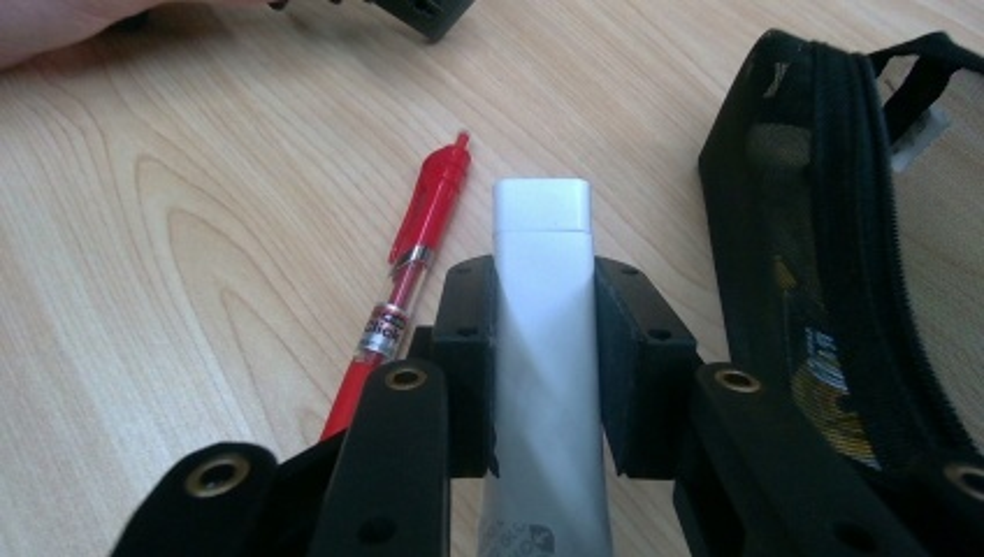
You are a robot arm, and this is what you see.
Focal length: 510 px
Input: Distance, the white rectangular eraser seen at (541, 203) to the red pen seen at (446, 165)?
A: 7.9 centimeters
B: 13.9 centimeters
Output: A: 7.9 centimeters
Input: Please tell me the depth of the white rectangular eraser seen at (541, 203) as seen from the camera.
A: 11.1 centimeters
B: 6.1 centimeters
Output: A: 11.1 centimeters
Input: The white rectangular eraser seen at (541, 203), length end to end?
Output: 2.0 centimeters
